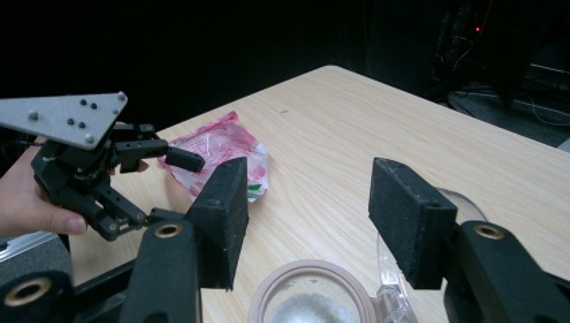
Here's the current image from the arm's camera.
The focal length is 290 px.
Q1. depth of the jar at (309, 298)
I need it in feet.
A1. Approximately 0.7 feet

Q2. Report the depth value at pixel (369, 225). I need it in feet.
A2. Approximately 1.1 feet

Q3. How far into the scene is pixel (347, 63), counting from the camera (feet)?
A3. Approximately 5.3 feet

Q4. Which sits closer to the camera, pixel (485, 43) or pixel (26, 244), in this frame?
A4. Pixel (26, 244)

